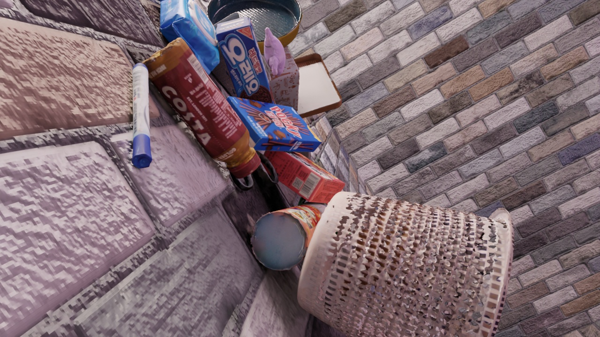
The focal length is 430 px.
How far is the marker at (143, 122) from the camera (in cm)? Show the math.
Edge pixels: (142, 63), (141, 168)
Physical size across the line of sight ≈ 10.0 cm
Size in the image = √((142 - 141)² + (168 - 63)²) = 105 px
Depth = focal length · physical size / size in the image = 430 · 10.0 / 105 = 41.0 cm
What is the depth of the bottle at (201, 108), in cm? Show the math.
Edge pixels: (158, 50), (247, 176)
Physical size across the line of sight ≈ 18.3 cm
Size in the image = √((247 - 158)² + (176 - 50)²) = 154 px
Depth = focal length · physical size / size in the image = 430 · 18.3 / 154 = 51.1 cm
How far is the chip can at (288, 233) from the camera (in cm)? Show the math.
Edge pixels: (256, 258), (325, 205)
Physical size across the line of sight ≈ 12.0 cm
Size in the image = √((325 - 256)² + (258 - 205)²) = 87 px
Depth = focal length · physical size / size in the image = 430 · 12.0 / 87 = 59.3 cm
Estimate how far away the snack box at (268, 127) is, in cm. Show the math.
Edge pixels: (227, 97), (321, 143)
Physical size across the line of sight ≈ 15.6 cm
Size in the image = √((321 - 227)² + (143 - 97)²) = 105 px
Depth = focal length · physical size / size in the image = 430 · 15.6 / 105 = 63.9 cm
